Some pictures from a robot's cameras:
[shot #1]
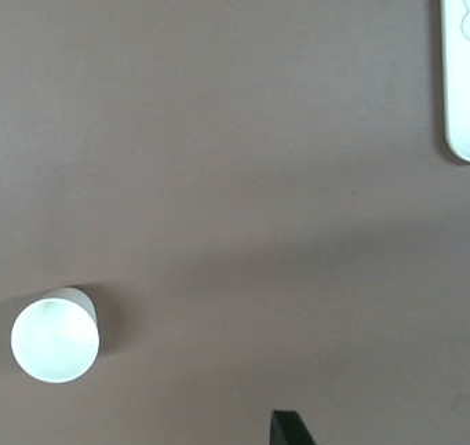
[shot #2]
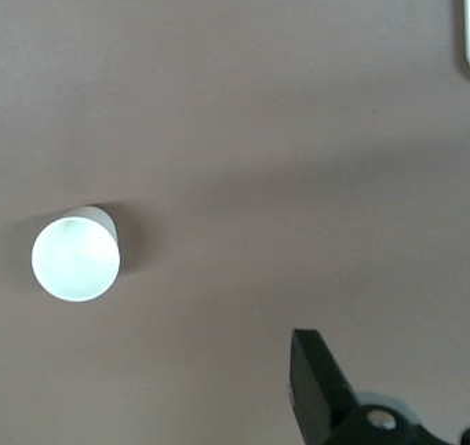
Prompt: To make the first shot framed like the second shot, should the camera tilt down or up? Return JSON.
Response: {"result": "down"}

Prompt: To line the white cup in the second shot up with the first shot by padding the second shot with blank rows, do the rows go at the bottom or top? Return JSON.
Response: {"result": "top"}

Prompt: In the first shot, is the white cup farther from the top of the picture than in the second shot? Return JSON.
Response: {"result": "yes"}

